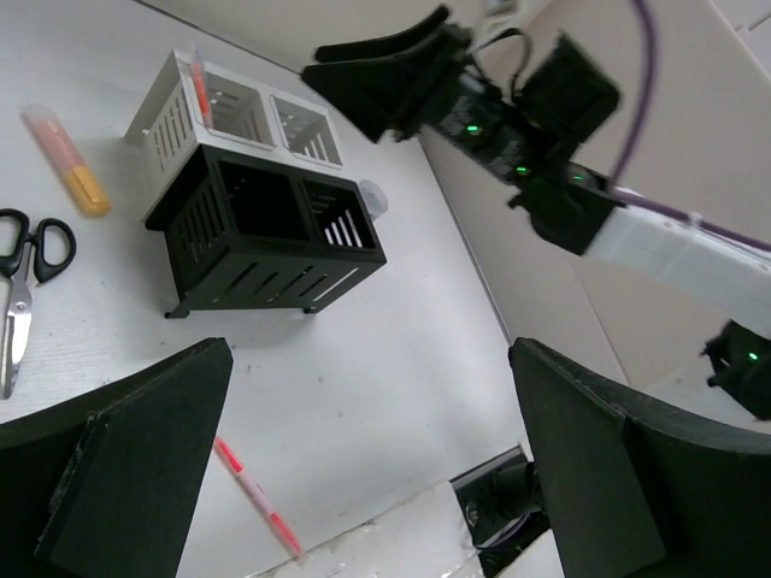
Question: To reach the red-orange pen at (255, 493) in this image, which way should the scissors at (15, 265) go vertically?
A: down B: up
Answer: A

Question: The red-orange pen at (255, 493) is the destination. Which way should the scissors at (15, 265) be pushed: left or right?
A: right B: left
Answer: A

